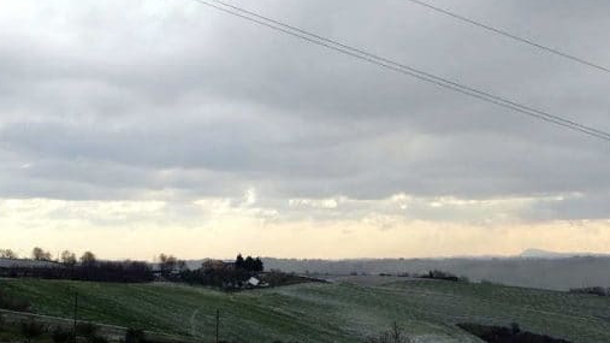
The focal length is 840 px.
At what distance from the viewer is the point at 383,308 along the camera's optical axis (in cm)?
7484

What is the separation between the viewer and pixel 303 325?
6294 centimetres

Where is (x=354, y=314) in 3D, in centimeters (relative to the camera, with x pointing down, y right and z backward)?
(1223, 421, -7063)

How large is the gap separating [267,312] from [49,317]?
19.9 m

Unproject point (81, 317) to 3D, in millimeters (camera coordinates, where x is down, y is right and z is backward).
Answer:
(9171, -14029, -52595)

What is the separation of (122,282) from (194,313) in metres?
14.5

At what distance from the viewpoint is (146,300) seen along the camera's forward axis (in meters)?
63.0

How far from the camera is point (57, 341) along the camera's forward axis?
41.9 metres

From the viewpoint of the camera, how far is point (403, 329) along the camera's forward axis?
61357 millimetres

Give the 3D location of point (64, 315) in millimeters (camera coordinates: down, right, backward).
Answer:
(9125, -15130, -52799)

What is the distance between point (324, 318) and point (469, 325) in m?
12.3

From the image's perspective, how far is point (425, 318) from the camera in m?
71.1

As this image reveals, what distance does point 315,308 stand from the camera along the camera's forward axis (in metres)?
71.7

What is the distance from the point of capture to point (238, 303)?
69.6 m

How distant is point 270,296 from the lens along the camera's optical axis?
76.5 meters

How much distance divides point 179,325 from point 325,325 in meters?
13.7
